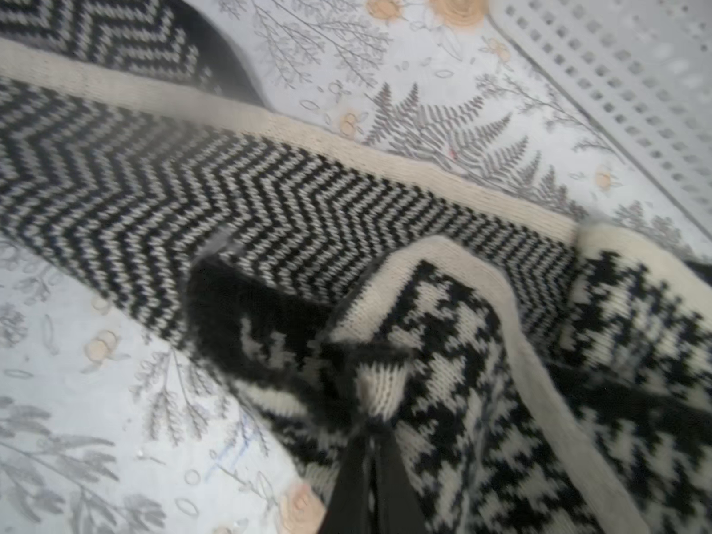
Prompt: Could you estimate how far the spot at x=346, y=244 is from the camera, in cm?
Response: 15.9 centimetres.

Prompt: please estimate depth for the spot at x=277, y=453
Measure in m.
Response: Around 0.147 metres.

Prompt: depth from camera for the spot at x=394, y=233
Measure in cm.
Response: Roughly 16.3 centimetres.

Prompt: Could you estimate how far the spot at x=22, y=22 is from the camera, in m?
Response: About 0.155 metres from the camera.

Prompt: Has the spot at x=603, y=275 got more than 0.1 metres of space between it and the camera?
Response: yep

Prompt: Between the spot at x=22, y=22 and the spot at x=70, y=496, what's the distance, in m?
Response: approx 0.208 metres

